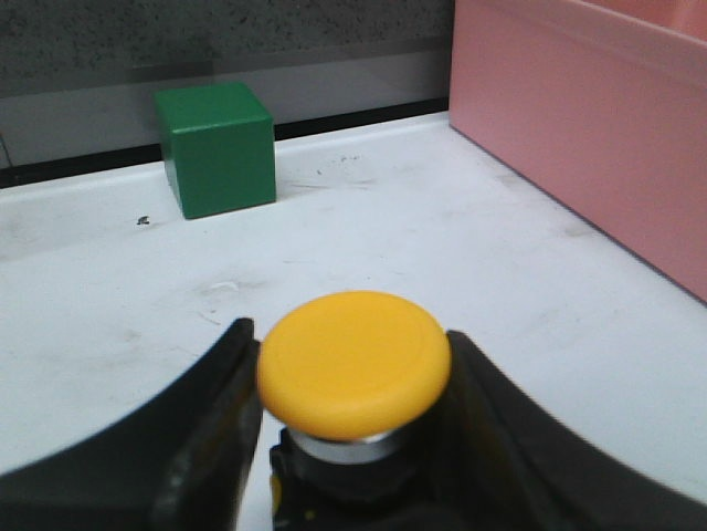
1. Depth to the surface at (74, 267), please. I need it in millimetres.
That's 241 mm.
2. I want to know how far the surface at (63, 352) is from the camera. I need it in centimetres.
About 20.2 cm.
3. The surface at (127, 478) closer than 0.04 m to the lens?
no
